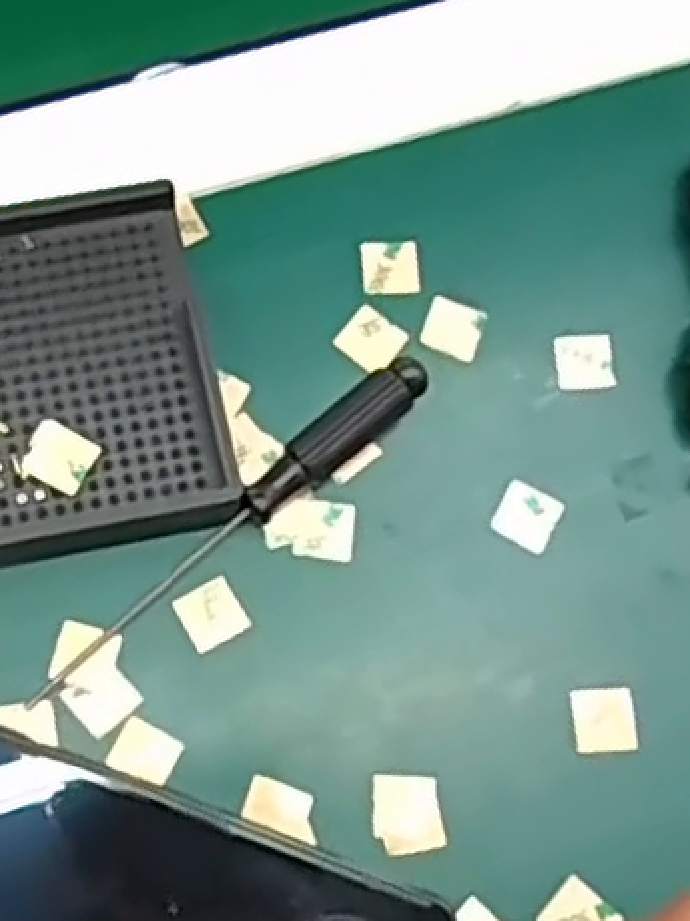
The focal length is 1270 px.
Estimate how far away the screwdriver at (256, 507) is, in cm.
32.7
